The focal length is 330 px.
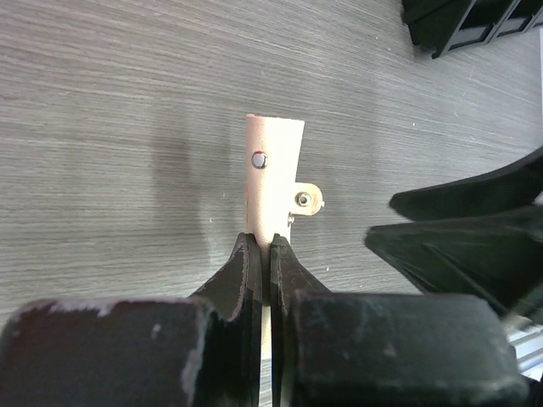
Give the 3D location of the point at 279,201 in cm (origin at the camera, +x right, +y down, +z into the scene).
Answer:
(0.3, -0.2, 13.0)

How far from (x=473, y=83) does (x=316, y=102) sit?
11.76 inches

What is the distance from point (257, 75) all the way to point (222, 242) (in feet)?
0.478

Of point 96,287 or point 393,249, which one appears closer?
point 393,249

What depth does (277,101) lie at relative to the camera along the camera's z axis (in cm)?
29.5

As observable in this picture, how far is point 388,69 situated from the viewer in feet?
1.230

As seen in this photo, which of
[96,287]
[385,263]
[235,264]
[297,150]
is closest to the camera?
[235,264]

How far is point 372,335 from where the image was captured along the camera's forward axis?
0.104ft

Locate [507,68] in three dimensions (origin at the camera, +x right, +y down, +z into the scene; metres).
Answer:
(0.378, -0.220, 0.529)

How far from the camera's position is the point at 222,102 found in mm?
267

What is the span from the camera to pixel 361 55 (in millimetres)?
353

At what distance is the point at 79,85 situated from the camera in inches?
8.45

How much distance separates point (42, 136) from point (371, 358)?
23.6cm

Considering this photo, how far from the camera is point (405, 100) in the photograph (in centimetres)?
38.9

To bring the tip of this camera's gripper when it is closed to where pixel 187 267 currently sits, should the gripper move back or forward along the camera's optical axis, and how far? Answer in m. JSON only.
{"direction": "forward", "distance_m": 0.098}

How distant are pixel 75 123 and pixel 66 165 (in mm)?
28

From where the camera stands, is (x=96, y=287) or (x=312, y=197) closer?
(x=312, y=197)

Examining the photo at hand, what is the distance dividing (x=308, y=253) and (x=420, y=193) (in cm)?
11.1

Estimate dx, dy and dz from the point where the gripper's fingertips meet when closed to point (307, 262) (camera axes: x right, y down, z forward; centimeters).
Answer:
(3.6, 3.4, 15.6)

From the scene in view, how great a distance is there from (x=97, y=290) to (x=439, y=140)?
0.409 metres

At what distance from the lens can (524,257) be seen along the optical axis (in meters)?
0.158

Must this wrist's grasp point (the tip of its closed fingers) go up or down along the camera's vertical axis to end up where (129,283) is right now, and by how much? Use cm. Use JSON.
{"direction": "down", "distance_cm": 3.5}

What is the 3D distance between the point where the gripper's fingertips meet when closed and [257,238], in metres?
0.017

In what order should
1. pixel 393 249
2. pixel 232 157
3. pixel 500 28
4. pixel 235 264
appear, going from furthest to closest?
1. pixel 500 28
2. pixel 232 157
3. pixel 393 249
4. pixel 235 264

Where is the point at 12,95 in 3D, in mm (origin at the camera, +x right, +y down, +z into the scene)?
(-155, -65, 196)

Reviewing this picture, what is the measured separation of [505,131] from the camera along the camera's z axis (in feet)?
1.691

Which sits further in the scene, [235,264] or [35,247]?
[35,247]
